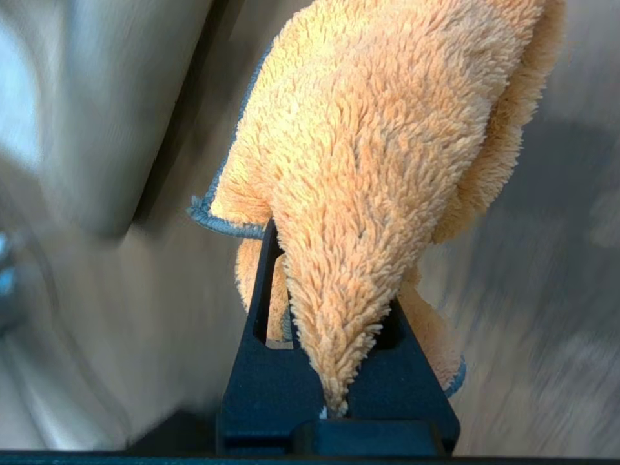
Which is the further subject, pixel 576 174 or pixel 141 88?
pixel 141 88

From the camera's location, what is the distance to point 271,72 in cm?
12.4

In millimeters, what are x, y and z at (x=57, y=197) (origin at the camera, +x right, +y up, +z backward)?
(-276, 39, -425)

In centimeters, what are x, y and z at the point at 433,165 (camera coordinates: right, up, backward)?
(2.4, 1.3, -8.4)

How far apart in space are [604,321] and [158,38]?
1.128ft

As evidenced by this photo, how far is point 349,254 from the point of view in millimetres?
78

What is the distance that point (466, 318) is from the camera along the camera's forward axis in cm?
31.4

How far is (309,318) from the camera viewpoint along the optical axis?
0.250 feet

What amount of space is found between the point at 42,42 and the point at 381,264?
1.788ft

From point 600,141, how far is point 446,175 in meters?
0.18

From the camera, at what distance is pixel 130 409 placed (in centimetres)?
97.2

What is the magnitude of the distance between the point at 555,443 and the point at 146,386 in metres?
0.76

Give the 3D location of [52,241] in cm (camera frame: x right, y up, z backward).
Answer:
(-53.7, -1.8, -81.1)

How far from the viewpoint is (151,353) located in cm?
73.3

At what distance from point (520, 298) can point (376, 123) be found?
24.2cm

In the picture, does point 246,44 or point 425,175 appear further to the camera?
point 246,44

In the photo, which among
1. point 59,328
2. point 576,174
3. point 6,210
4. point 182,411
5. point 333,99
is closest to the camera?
point 333,99

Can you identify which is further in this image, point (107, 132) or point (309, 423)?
point (107, 132)

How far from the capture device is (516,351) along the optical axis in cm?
30.0

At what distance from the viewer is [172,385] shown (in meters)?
0.74

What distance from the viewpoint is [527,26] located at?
97 millimetres

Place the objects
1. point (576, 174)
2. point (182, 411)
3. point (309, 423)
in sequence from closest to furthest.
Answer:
point (309, 423), point (576, 174), point (182, 411)

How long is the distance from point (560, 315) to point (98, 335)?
2.904 ft
